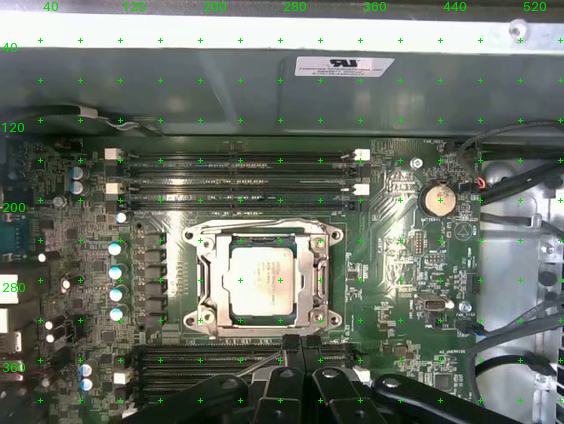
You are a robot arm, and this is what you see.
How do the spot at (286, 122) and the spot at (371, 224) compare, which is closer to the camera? Looks like the spot at (286, 122).
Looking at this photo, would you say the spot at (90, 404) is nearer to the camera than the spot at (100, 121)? No.
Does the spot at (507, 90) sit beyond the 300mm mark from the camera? No.
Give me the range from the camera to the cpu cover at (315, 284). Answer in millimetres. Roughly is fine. 223mm or so.
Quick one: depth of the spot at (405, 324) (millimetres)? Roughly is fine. That's 233mm.
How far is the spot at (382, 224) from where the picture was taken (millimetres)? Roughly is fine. About 229mm.
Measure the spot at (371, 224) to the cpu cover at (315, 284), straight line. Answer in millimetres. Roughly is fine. They're about 53mm apart.
